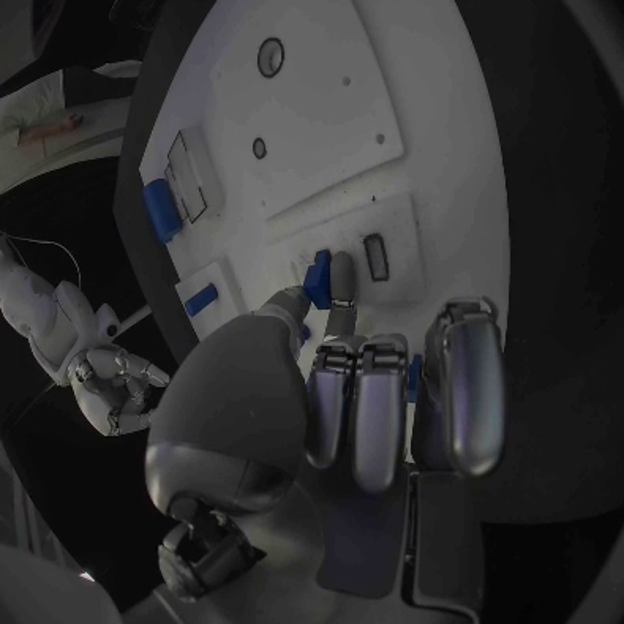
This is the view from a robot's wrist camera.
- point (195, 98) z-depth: 14.6cm
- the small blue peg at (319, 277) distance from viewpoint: 12.7cm
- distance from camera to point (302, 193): 13.1cm
